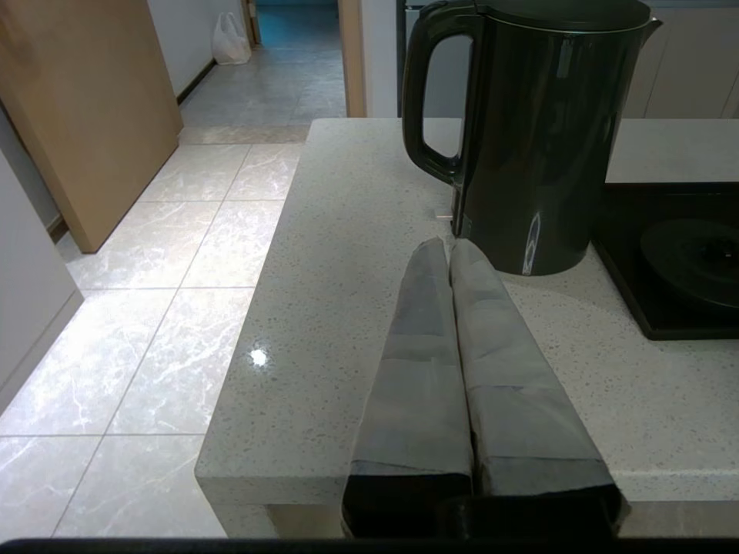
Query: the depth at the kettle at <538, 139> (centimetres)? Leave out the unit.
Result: 39.2
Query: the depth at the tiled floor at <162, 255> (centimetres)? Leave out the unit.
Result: 206.1
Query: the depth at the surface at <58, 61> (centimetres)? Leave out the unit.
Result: 186.5
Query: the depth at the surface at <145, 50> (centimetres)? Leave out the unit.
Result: 256.3
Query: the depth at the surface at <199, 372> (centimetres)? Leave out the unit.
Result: 155.0
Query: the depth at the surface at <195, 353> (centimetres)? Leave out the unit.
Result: 161.0
